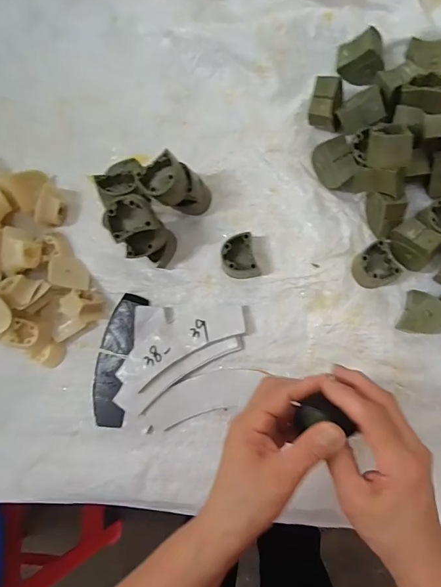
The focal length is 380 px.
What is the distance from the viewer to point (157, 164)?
418mm

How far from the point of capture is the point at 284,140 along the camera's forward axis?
46.3 cm

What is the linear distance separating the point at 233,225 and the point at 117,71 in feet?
0.759

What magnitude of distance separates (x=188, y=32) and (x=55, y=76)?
0.560ft

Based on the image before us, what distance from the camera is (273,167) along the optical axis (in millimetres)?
465

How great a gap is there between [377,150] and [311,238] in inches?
4.47

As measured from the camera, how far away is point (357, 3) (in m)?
0.454

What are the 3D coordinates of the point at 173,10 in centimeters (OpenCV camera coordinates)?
(-5.0, -32.9, 49.2)

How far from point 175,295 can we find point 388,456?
0.306 meters

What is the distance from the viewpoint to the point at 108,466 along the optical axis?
0.463 metres

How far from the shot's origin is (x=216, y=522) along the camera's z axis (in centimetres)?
25.1

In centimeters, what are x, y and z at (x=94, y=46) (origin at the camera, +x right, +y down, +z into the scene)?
(-14.4, -29.2, 51.0)

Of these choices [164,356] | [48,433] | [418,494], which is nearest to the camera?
[418,494]

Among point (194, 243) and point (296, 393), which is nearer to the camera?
point (296, 393)

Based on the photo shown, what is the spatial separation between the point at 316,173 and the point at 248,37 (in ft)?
0.590

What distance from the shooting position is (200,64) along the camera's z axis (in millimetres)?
484

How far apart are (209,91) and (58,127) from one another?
0.618 feet

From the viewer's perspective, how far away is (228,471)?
0.269m

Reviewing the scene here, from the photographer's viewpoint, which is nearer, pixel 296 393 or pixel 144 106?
pixel 296 393

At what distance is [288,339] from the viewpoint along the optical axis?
43.6 centimetres

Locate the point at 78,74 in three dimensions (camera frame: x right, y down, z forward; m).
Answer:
(-0.164, -0.260, 0.513)

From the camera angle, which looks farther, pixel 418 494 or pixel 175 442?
pixel 175 442

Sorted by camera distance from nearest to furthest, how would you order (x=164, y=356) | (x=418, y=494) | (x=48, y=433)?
(x=418, y=494)
(x=164, y=356)
(x=48, y=433)
